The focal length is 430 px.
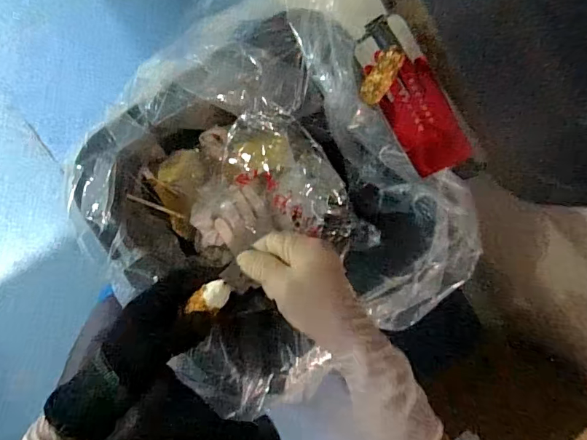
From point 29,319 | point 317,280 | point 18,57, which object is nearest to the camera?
point 317,280

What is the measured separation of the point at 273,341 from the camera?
1.924ft

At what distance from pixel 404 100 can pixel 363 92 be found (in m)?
0.059

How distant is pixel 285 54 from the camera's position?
537 millimetres

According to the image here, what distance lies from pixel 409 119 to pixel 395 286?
0.733 feet

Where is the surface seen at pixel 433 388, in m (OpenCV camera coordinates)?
(0.347, 0.416, 1.159)

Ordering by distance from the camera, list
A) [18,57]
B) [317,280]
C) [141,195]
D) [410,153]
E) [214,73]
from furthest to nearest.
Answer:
[18,57]
[141,195]
[410,153]
[214,73]
[317,280]

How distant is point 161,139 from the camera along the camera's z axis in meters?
0.628

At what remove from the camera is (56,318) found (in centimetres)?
106.3

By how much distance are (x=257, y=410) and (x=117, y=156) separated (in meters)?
0.360

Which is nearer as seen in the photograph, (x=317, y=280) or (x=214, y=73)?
(x=317, y=280)

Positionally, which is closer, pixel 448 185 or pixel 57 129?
pixel 448 185

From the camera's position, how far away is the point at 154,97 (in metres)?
0.491

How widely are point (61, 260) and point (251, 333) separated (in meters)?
0.688

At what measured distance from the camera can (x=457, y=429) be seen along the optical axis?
3.690 feet

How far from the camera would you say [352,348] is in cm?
32.5

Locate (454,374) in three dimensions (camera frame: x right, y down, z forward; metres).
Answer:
(0.392, 0.373, 1.139)

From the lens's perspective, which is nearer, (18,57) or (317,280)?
(317,280)

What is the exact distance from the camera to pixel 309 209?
637 millimetres

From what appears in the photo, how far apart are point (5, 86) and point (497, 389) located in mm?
1324

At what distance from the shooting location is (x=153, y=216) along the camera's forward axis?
0.615 meters

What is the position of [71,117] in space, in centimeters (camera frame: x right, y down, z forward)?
(-53.4, -24.7, 96.9)

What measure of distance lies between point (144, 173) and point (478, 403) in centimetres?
95.3
